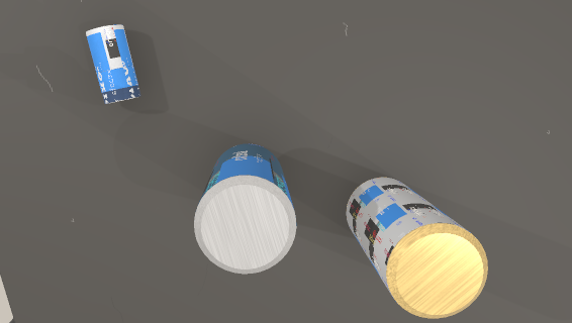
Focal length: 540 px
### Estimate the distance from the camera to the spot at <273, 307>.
The estimated depth of the spot at <273, 307> from the camera is 0.421 metres.

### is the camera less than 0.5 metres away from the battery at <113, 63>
Yes.

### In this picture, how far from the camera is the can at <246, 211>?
From the viewpoint of this photo, the can at <246, 211> is 0.270 metres away.

